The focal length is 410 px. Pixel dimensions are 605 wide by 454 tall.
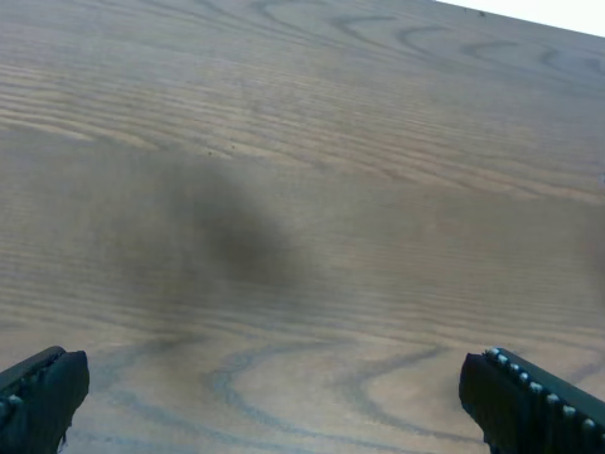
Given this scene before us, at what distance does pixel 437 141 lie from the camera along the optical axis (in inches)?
19.88

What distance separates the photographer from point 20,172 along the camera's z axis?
1.160 feet

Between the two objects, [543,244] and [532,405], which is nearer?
[532,405]

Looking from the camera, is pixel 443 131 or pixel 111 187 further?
pixel 443 131

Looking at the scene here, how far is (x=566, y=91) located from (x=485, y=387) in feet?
2.226

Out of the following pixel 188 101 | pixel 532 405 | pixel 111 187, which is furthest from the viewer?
pixel 188 101

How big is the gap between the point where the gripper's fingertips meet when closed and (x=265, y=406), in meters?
0.254

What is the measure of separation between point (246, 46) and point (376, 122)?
0.184 metres

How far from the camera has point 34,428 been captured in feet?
0.239

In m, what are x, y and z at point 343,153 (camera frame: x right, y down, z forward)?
(0.044, -0.082, 0.459)

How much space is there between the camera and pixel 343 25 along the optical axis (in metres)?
0.560

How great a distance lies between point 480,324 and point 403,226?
0.120 meters

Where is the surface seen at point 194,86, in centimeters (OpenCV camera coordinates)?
(-12.0, -15.6, 44.8)

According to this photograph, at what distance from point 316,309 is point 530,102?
17.61 inches

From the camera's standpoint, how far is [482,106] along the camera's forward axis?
556mm

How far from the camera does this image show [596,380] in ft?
1.353

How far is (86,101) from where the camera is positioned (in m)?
0.404

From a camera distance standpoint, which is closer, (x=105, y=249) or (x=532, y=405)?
(x=532, y=405)

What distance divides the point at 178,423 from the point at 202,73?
0.359 meters

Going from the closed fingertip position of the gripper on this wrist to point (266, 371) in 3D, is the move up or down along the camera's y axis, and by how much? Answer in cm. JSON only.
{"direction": "down", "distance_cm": 8.5}

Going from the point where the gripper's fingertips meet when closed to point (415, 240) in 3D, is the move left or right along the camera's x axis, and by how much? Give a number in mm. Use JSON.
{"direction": "right", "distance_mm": 123}

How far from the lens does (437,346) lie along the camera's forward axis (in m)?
0.385

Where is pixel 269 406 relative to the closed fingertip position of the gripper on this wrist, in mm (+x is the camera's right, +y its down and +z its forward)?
(-20, 109, 229)

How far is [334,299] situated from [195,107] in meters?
0.250

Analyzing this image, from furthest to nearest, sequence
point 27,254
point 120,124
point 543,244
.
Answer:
point 543,244
point 120,124
point 27,254

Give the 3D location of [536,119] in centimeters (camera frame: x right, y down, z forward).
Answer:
(31.6, -14.6, 57.3)

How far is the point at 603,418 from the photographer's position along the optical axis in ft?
0.214
